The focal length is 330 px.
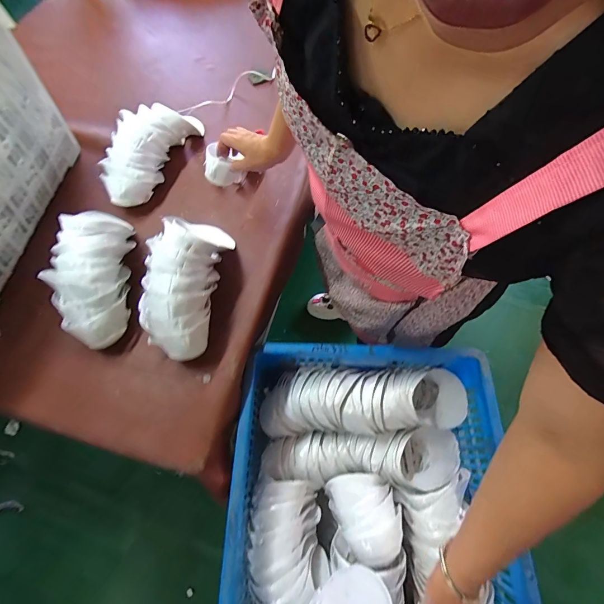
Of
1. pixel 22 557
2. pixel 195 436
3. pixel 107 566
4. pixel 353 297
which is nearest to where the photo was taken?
pixel 195 436

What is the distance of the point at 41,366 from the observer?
0.635 meters

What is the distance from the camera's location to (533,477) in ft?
1.054

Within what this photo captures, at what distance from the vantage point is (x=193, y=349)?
0.584 meters

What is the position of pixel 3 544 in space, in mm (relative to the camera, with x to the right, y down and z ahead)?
(-948, 772, 1047)

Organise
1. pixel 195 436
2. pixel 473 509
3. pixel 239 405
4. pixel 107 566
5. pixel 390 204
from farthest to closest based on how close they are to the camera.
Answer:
pixel 107 566, pixel 239 405, pixel 195 436, pixel 473 509, pixel 390 204

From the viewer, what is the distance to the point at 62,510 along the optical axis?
1.123m

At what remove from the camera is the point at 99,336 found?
59.1 centimetres

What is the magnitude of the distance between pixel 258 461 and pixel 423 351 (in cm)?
42.9

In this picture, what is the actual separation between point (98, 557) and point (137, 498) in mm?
192

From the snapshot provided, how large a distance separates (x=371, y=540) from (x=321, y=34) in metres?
0.710

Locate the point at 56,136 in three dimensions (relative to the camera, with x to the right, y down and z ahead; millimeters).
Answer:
(-597, -404, 802)

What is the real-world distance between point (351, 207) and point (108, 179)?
27.97 inches

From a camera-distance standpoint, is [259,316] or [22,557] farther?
[22,557]

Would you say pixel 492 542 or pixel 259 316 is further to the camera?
pixel 259 316

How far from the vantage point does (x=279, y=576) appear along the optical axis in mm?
565

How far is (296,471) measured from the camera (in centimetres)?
69.8

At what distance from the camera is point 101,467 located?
1.218 metres

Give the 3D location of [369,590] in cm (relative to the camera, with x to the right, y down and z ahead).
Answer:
(11.2, 47.7, 54.6)

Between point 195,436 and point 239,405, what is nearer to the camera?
point 195,436

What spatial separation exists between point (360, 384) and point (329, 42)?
603 mm

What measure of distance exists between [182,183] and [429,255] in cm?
75.1

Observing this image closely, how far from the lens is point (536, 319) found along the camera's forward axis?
2.317 ft
